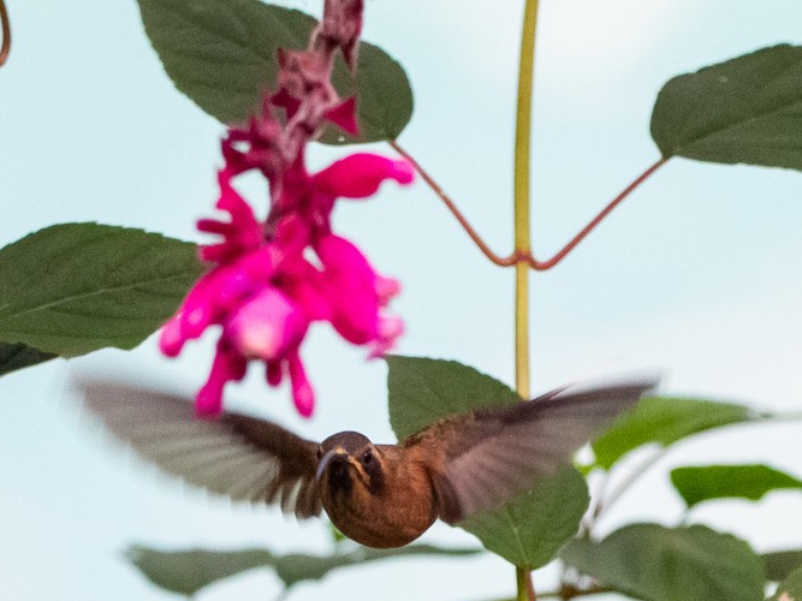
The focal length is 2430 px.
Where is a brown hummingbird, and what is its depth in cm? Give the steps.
Position in the image: (356, 463)
Edge pixels: (83, 402), (625, 409)
Size in the image = √((625 − 83)² + (409 − 402)²) = 542 px
Real size ≈ 13.0 cm
Distance from the camera = focal length × real size ÷ size in the image = 2430 × 13.0 ÷ 542 = 58.3 cm
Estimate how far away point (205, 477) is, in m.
0.615
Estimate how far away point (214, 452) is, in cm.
61.7
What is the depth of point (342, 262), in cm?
47.8
